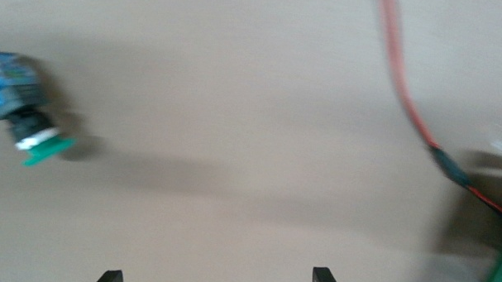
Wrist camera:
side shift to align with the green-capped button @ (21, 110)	Left by 14.9 cm.
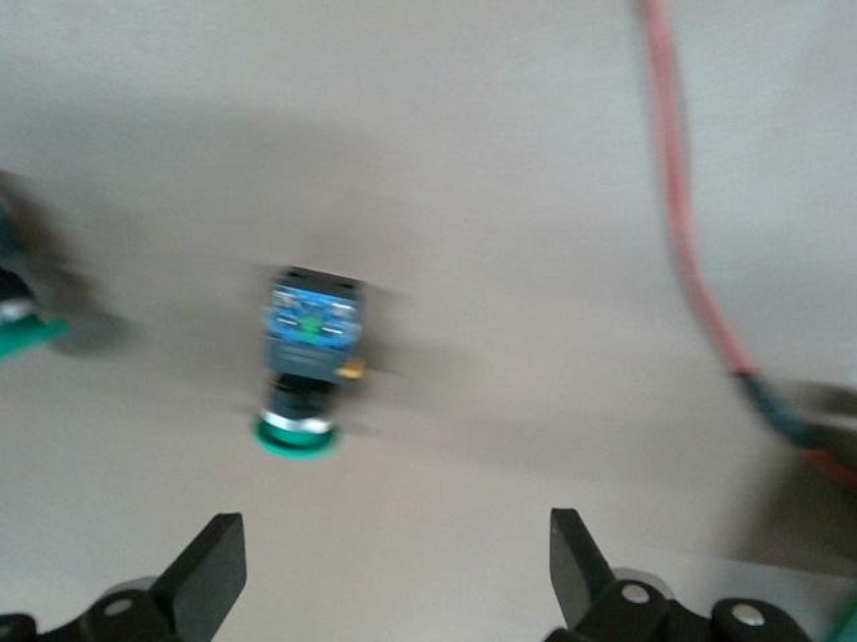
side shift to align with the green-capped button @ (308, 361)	Left by 4.2 cm.
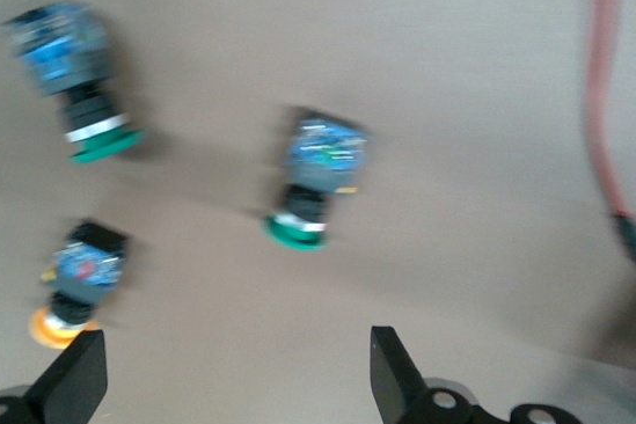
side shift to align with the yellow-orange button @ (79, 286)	Left by 10.8 cm.
